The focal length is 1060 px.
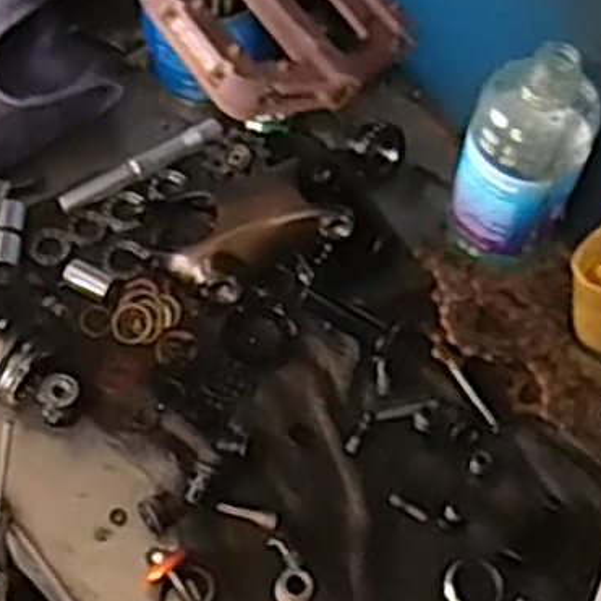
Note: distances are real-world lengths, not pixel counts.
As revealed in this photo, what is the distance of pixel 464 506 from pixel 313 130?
0.300m

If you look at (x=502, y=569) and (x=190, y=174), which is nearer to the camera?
(x=502, y=569)

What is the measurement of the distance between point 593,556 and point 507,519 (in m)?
0.052

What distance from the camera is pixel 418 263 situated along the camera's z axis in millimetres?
737

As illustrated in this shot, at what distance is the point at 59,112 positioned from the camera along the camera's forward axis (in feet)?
2.473

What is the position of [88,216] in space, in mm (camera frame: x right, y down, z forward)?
(-148, -59, 735)

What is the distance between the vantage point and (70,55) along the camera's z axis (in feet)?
2.483

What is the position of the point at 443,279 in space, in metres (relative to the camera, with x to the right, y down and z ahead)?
(0.096, -0.014, 0.726)

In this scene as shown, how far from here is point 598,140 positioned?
0.665 metres

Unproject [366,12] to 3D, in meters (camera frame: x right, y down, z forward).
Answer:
(0.031, -0.137, 0.509)

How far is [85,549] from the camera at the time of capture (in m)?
0.614

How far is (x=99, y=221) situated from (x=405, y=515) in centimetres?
29.0

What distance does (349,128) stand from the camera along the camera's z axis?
2.576 ft

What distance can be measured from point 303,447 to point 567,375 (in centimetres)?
17.7

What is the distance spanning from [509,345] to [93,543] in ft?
0.947

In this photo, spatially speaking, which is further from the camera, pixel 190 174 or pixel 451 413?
pixel 190 174

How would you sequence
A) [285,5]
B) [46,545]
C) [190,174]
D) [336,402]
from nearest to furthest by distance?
[285,5] → [46,545] → [336,402] → [190,174]

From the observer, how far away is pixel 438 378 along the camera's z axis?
2.240 ft

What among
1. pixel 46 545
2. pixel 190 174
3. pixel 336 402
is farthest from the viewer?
pixel 190 174

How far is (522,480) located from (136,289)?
0.274 m

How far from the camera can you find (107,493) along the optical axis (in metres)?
0.634

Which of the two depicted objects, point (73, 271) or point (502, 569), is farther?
point (73, 271)

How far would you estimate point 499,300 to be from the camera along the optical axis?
70.4 centimetres
